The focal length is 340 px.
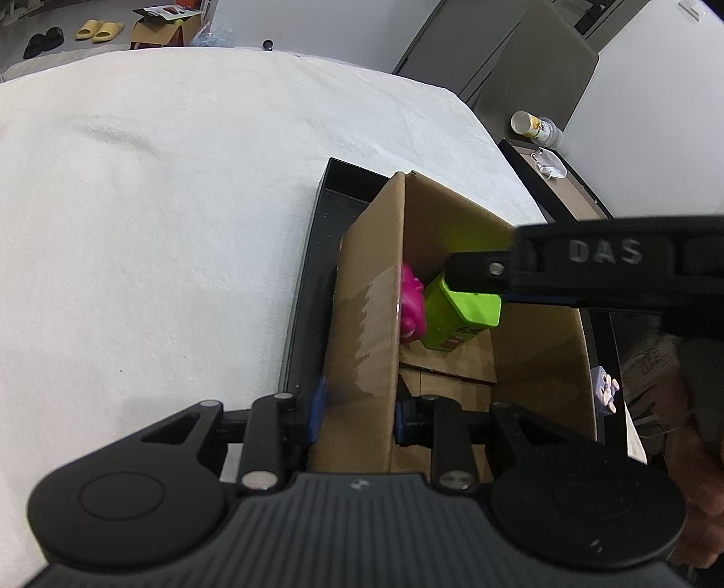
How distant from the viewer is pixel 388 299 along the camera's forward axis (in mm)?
142

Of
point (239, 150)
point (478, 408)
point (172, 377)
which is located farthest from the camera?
point (239, 150)

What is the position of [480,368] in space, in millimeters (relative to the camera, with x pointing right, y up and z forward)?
(96, -53, 255)

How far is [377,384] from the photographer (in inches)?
5.06

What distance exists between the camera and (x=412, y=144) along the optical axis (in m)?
0.395

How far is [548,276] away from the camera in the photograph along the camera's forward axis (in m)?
0.084

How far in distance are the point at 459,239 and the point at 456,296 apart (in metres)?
0.040

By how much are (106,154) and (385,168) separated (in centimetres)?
28.5

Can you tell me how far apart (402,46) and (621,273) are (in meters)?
1.694

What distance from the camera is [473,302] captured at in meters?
0.217

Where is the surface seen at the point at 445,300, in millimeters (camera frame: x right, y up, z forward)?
(54, 1, 211)

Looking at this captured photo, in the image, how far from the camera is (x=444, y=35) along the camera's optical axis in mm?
1075

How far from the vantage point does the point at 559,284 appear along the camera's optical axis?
0.269 feet

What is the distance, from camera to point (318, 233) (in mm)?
262

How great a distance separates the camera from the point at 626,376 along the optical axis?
0.606m

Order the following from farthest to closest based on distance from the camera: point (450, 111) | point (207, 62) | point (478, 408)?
1. point (450, 111)
2. point (207, 62)
3. point (478, 408)

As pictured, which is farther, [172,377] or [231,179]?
[231,179]

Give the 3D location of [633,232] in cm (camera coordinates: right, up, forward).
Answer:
(7.3, 1.9, 6.6)

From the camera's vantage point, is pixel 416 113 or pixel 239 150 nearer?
pixel 239 150

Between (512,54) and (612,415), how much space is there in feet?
2.398

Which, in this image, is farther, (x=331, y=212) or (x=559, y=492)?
(x=331, y=212)

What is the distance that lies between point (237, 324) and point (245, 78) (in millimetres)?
321

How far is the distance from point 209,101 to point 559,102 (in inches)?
35.45
